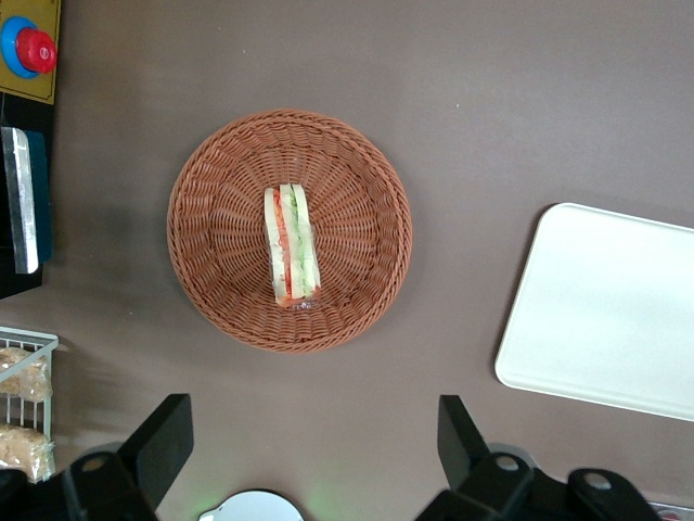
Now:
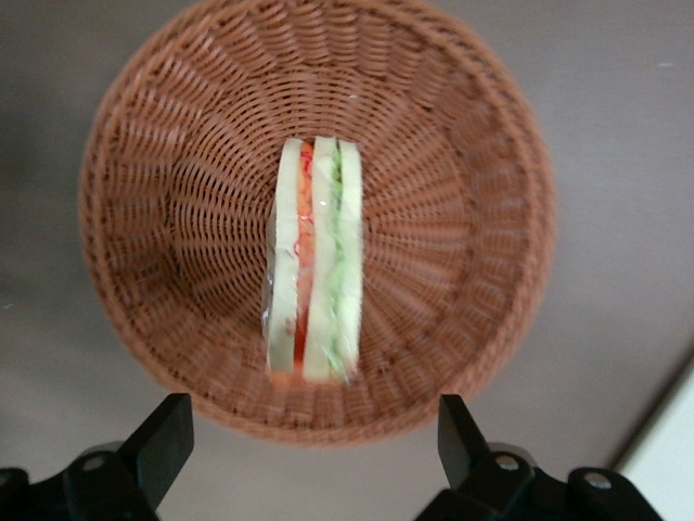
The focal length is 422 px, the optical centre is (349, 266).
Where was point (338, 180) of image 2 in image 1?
[295, 205]
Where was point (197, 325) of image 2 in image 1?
[238, 299]
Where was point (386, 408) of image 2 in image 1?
[349, 321]
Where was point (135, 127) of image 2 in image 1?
[188, 200]
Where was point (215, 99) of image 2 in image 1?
[224, 176]
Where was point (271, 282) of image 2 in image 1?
[271, 261]
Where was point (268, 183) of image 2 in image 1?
[261, 214]
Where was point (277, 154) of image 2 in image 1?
[262, 198]
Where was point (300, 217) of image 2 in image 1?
[279, 227]
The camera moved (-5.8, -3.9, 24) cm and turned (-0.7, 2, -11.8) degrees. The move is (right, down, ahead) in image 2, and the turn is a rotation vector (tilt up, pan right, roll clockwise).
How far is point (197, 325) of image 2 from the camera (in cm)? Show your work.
In image 1: (238, 299)
Lens distortion: small
Corrected for the turn = (238, 299) rotated by (0.7, -2, 11.8) degrees = (218, 269)
Parallax in y = 269 - 325 = -56 px
Pixels from centre = 269 - 266 = 3 px
Depth = (focal length * move down - pixels from centre * move ahead) / parallax = (422 * (-3.9) - 3 * 24) / (-56) = (-1645.8 - 72) / (-56) = -1717.8 / (-56) = 30.7 cm
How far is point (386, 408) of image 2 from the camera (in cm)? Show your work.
In image 1: (349, 321)
Lens distortion: small
Corrected for the turn = (349, 321) rotated by (0.7, -2, 11.8) degrees = (324, 313)
Parallax in y = 313 - 408 = -95 px
Pixels from centre = 313 - 266 = 47 px
Depth = (focal length * move down - pixels from centre * move ahead) / parallax = (422 * (-3.9) - 47 * 24) / (-95) = (-1645.8 - 1128) / (-95) = -2773.8 / (-95) = 29.2 cm
